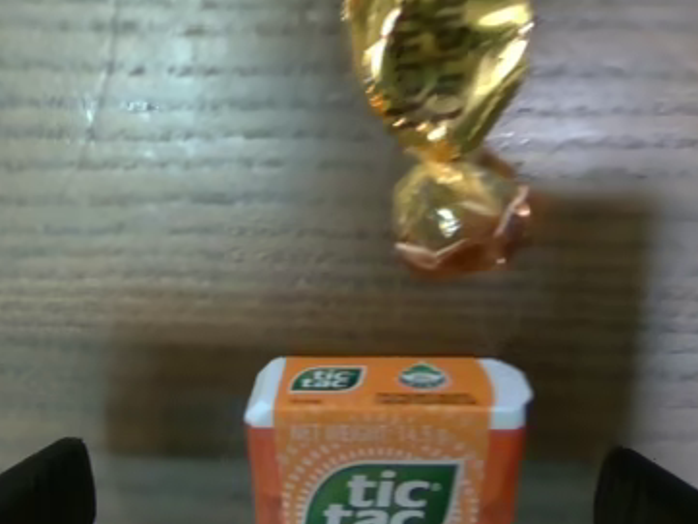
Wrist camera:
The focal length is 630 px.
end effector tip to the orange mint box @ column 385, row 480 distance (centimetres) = 1.5
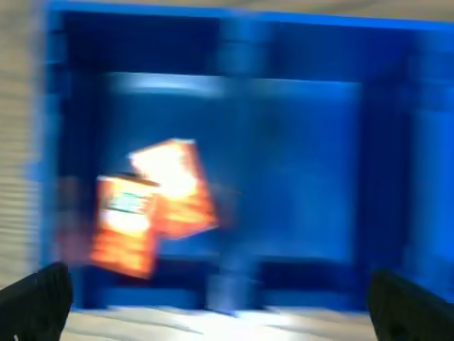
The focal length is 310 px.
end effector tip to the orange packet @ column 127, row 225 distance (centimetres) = 11.3
